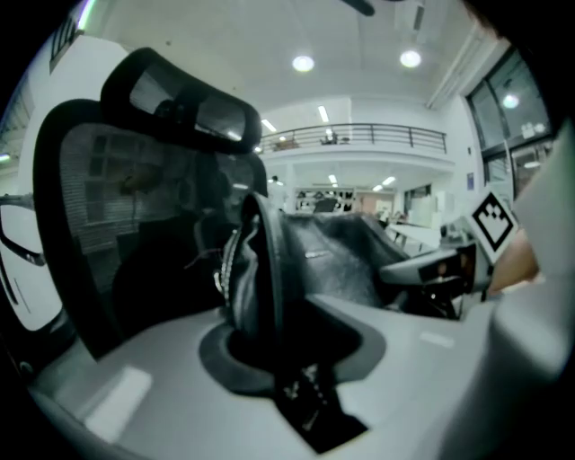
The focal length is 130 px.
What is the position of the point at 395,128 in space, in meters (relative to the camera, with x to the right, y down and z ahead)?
(3.239, -3.103, 2.847)

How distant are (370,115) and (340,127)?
1061 mm

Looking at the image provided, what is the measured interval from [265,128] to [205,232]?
576.3cm

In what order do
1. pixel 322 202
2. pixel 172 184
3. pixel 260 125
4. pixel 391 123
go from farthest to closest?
pixel 391 123
pixel 322 202
pixel 260 125
pixel 172 184

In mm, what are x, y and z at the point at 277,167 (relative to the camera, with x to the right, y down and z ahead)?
(-384, -2139, 4333)

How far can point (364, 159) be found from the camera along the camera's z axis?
3.255 meters

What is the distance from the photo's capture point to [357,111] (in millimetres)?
3126

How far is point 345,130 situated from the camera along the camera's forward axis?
11.414 feet

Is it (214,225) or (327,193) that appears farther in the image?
(327,193)

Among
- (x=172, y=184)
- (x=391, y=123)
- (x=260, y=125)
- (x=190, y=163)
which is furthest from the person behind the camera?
(x=391, y=123)

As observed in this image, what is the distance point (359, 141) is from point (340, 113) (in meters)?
1.285

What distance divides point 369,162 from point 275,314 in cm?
452.4

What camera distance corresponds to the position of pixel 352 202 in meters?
4.065

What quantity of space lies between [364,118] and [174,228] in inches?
204.14

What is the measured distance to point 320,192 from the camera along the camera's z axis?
4127mm

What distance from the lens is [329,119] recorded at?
372.0 centimetres

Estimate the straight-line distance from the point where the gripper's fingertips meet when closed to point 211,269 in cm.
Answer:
17.6

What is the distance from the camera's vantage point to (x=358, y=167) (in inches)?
147.65

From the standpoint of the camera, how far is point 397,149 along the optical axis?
2.814 m

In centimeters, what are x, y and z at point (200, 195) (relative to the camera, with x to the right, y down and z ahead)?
(-16.5, -6.6, 22.5)

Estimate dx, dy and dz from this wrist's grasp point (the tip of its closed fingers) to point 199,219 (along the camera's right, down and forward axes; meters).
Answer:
(-0.166, -0.072, 0.103)

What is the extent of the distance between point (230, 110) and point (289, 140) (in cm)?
473.7

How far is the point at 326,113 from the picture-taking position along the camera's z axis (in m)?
3.599

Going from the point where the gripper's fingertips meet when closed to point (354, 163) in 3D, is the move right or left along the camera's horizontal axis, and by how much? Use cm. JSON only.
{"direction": "right", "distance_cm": 195.5}

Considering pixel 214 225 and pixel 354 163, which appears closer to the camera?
pixel 214 225

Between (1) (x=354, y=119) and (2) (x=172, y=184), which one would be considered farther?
(1) (x=354, y=119)
